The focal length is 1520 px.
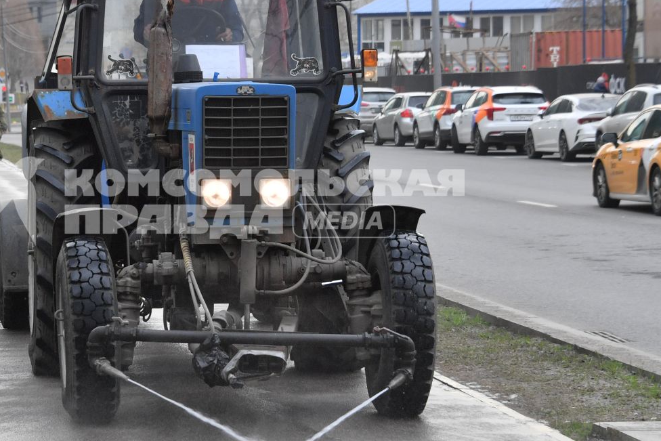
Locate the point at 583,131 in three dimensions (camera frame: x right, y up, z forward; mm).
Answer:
(5579, 1983, 34275)

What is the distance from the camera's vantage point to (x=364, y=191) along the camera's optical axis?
320 inches

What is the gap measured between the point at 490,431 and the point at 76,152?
110 inches

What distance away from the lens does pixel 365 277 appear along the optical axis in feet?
25.3

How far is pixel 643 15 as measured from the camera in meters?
46.2

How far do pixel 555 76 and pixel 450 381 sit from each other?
138 feet

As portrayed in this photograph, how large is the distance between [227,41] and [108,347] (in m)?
1.91

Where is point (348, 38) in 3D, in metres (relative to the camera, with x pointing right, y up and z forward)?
(0.10, 0.99, 8.36)

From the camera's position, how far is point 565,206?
2224 cm

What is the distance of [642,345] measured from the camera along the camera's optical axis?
1033 cm

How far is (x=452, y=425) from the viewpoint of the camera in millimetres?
7734

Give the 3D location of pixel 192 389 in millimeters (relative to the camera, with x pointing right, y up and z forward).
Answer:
(-788, -965, 8656)

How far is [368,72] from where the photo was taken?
327 inches

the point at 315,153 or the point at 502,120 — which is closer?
the point at 315,153

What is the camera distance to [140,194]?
8068 mm

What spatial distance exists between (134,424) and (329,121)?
201cm

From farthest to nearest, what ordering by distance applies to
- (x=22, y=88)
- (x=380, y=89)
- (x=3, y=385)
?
1. (x=380, y=89)
2. (x=22, y=88)
3. (x=3, y=385)

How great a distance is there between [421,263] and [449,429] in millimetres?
837

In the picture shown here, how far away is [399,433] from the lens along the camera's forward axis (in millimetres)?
7523

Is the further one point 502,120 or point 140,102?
point 502,120

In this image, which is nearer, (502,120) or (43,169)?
(43,169)

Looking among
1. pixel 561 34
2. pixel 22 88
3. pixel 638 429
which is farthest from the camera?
pixel 561 34

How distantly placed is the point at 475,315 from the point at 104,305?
15.0 ft
